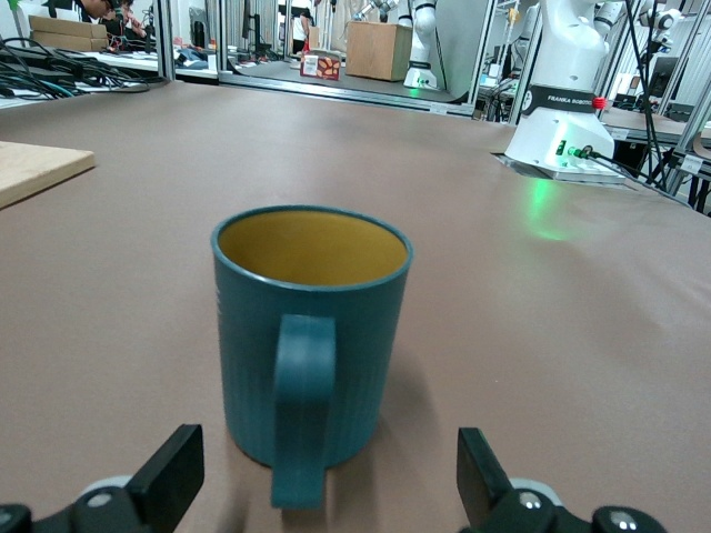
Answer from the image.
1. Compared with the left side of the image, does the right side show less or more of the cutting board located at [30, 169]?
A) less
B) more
A
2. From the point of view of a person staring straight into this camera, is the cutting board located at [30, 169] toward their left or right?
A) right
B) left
A
